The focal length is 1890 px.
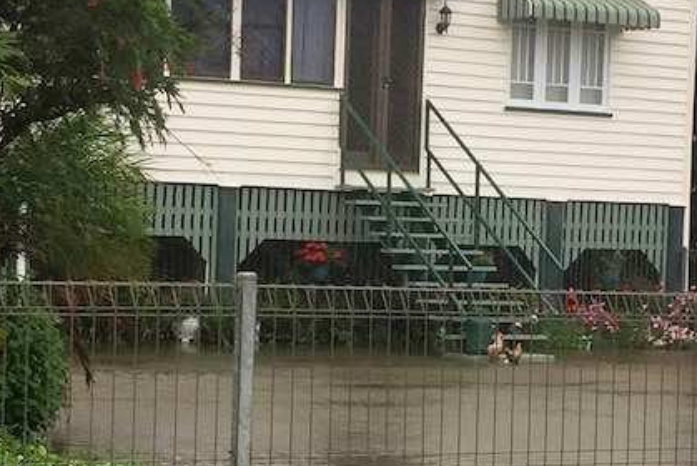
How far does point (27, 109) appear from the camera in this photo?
10.7 m

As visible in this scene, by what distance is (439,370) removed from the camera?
8782mm

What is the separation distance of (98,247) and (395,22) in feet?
42.3

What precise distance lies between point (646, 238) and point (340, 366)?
60.5 feet

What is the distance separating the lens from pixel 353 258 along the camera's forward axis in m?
24.0

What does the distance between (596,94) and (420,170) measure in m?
3.25

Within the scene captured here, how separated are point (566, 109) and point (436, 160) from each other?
2.42 metres

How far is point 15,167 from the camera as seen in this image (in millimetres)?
11673

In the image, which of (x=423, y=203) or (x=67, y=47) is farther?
(x=423, y=203)

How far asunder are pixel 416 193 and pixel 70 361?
41.6 ft

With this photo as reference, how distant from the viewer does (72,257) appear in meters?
11.8

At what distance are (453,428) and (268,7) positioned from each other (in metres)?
11.0

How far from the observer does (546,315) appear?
8390 mm

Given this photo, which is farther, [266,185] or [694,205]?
[694,205]

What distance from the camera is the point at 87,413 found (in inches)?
456

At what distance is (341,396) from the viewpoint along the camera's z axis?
30.2 ft

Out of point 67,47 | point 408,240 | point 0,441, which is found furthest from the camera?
point 408,240

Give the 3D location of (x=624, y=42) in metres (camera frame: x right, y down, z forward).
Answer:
(3.82, -2.64, 26.30)

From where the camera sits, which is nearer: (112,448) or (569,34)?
(112,448)

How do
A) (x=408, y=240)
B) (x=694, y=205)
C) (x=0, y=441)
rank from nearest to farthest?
(x=0, y=441) < (x=408, y=240) < (x=694, y=205)

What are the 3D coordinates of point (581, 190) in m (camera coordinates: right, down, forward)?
(3.16, -0.57, 25.75)

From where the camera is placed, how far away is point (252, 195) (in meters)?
23.2

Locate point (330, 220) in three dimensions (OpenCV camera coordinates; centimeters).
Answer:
(-23, -15, 2352)
